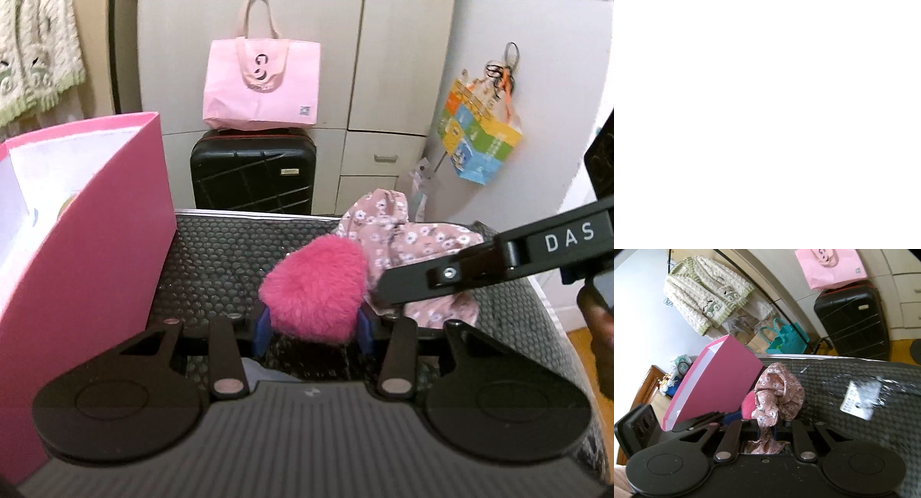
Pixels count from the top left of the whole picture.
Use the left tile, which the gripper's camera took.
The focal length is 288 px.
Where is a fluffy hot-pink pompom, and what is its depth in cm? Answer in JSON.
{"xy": [313, 290], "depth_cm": 13.4}
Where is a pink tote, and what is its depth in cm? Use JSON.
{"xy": [262, 85], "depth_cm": 68.8}
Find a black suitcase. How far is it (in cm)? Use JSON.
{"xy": [253, 172], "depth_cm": 73.8}
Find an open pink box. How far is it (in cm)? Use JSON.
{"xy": [87, 238], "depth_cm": 9.9}
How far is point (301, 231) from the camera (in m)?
0.260
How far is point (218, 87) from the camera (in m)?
0.670
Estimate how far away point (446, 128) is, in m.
0.753
